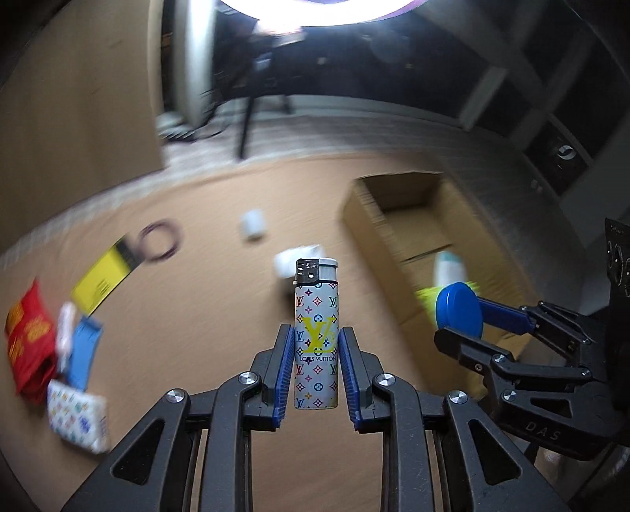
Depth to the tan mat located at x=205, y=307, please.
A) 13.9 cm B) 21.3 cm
B) 21.3 cm
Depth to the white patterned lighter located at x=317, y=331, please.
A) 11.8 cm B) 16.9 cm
A) 11.8 cm
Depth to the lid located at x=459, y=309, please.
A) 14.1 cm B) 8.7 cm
A) 14.1 cm
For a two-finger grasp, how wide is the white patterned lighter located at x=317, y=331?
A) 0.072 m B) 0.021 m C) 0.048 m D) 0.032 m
B) 0.021 m
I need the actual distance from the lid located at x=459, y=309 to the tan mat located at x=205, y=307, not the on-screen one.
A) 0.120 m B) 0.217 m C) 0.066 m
B) 0.217 m
